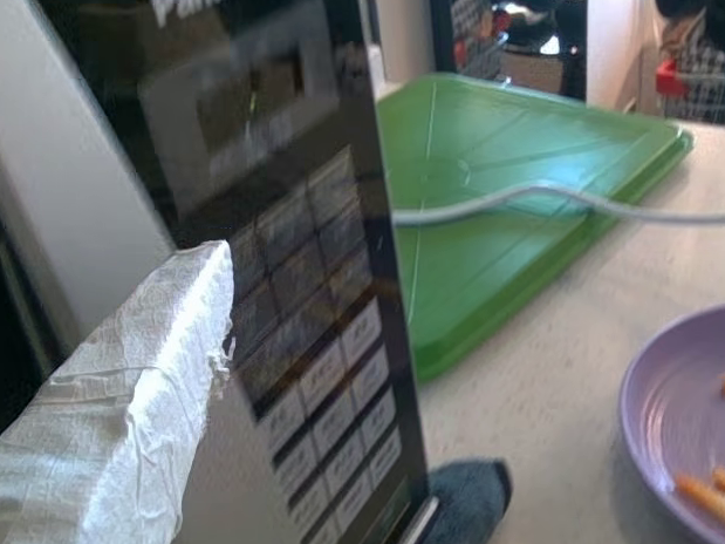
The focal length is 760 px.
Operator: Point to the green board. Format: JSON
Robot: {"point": [488, 185]}
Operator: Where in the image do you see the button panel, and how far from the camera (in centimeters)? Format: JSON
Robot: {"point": [305, 360], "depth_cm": 22}
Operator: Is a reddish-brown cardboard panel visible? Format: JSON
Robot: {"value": false}
